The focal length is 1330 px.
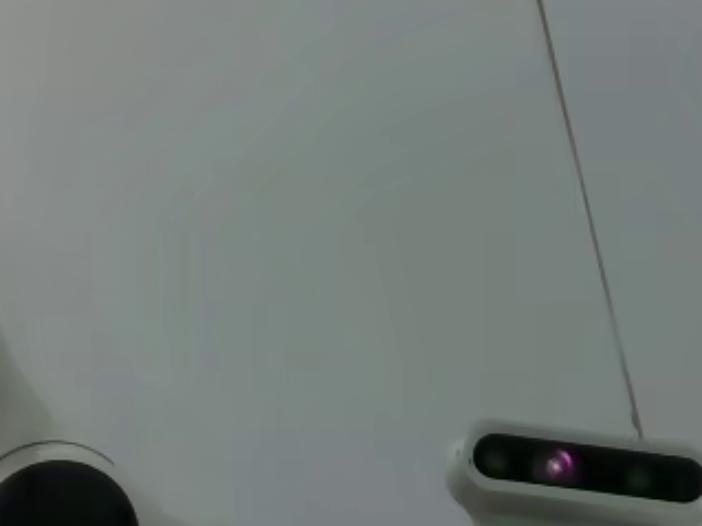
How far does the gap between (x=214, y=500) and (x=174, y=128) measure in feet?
0.782

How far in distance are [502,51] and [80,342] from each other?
1.067 feet

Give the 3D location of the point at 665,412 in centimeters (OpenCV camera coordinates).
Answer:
(19.2, 9.1, 80.5)

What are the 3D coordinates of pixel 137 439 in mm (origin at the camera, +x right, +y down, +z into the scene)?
(-132, 109, 823)

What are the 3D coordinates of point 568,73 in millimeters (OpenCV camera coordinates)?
(139, -121, 857)

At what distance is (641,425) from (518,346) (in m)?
0.089

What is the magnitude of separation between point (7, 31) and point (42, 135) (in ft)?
0.242

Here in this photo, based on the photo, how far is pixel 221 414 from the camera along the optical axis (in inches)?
32.42

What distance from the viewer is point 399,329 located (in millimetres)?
828

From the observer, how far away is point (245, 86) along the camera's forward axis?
0.868m

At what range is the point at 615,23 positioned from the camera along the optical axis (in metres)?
0.862

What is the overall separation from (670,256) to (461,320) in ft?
0.446

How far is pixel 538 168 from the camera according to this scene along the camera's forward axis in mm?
845

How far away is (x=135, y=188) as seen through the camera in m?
0.855

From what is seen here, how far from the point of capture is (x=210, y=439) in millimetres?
821

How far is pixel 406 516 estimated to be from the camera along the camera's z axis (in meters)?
0.805

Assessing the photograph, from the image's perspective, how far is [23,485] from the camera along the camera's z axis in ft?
1.683

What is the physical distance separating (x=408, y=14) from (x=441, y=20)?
0.072ft
